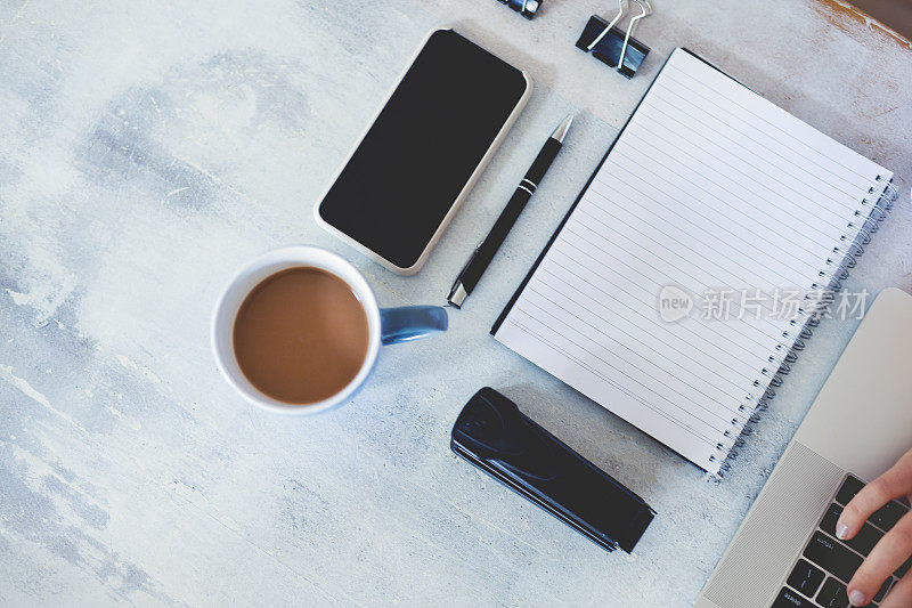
Question: is the white phone case at column 462, row 192 behind the white ceramic mug at column 353, row 278 depth-wise
Answer: yes

Question: What's the depth of the black smartphone at column 424, row 151 in this frame? Measure in cm. A rough figure will do.
Answer: 46

Question: From this vantage point, how far off is the black stapler at column 548, row 471? Measure in cm. A rough figure will do.
Answer: 44

